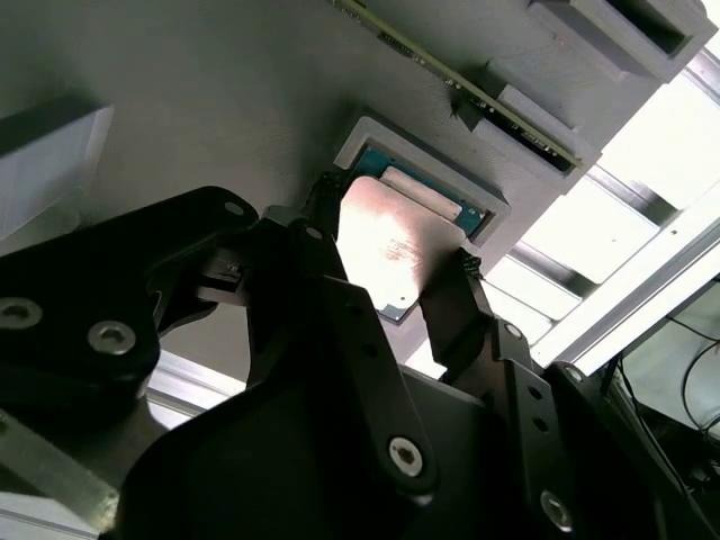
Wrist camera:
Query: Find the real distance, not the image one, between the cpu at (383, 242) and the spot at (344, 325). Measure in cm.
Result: 6.7 cm
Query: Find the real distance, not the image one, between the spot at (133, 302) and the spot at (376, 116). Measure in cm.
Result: 9.5 cm
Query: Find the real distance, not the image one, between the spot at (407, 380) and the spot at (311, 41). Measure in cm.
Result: 10.0 cm
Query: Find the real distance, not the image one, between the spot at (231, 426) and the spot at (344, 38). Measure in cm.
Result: 11.1 cm
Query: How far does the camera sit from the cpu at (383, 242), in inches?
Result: 5.7 in
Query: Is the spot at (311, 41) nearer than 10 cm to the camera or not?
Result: no
